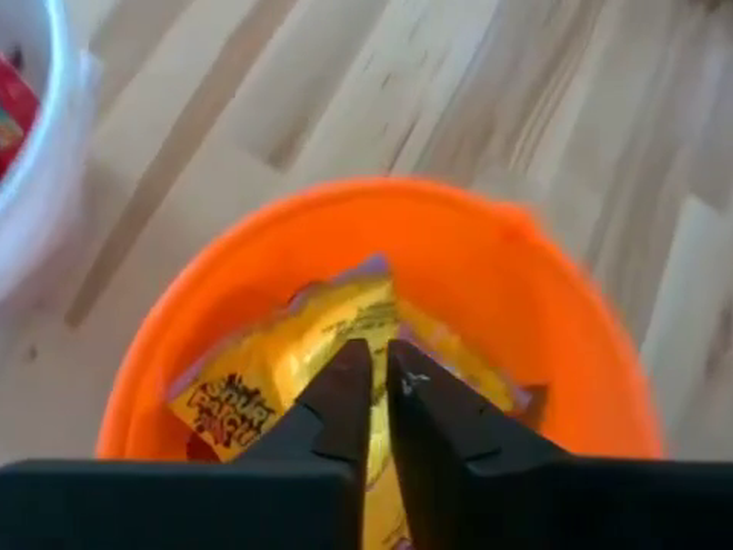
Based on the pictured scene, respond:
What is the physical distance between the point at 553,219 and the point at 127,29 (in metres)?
0.249

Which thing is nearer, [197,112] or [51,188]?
[51,188]

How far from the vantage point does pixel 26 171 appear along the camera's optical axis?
10.7cm

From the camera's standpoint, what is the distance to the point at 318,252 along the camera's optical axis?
150 mm

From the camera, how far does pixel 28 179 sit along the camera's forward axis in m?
0.107

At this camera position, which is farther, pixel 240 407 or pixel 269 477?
pixel 240 407

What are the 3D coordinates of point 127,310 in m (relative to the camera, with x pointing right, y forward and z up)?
(-0.107, 0.213, -0.016)

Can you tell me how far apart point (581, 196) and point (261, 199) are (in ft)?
0.618

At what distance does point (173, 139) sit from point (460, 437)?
8.60 inches

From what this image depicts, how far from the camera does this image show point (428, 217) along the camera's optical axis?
0.484ft

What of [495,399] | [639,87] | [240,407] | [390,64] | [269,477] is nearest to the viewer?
[269,477]

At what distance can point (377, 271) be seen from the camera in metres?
0.152

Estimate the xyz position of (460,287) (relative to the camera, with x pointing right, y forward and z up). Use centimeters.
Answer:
(3.2, 17.5, -0.5)

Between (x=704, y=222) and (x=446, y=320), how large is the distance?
236 millimetres

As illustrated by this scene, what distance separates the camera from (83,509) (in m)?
0.032

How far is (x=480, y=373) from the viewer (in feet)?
0.594

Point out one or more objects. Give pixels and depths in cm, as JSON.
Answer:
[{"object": "orange cup", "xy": [539, 306], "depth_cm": 16.1}]

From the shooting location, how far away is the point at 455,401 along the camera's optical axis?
7.6 cm
